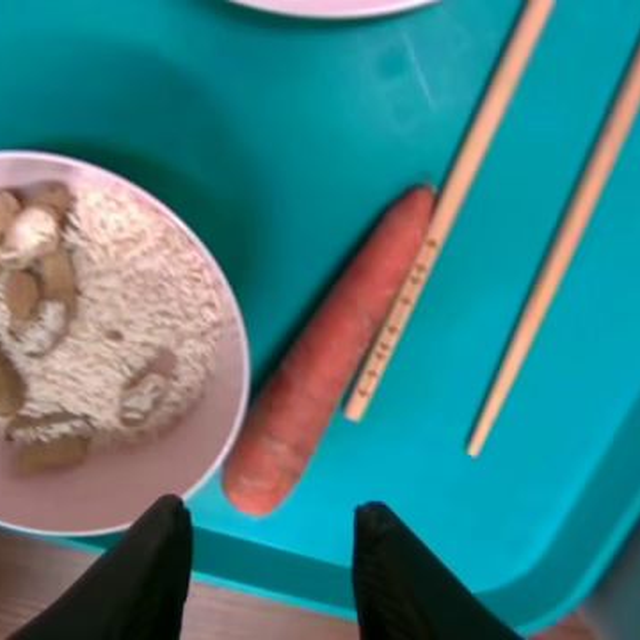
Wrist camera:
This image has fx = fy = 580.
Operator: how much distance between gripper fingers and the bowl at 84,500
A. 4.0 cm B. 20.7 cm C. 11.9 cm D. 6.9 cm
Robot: C
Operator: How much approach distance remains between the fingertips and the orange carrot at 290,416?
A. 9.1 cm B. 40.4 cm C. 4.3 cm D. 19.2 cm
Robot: A
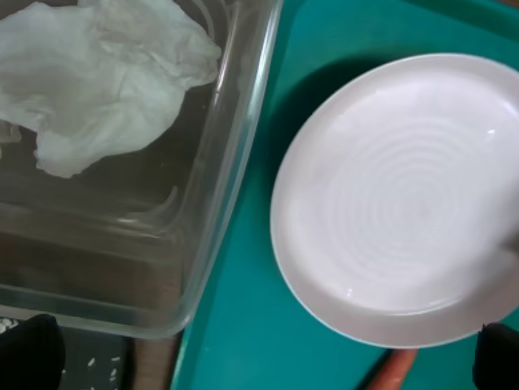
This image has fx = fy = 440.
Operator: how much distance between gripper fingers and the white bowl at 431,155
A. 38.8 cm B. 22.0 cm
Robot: B
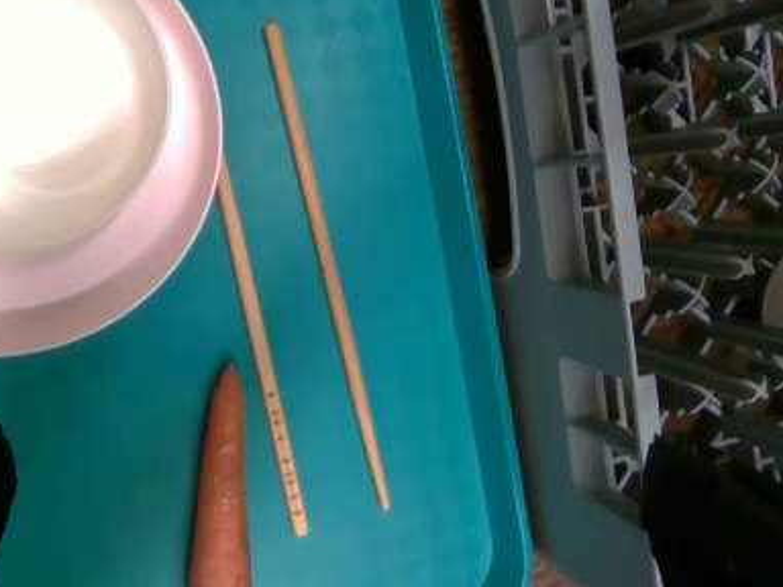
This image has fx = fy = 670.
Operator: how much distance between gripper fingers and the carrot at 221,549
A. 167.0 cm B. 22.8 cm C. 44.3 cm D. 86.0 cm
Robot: B
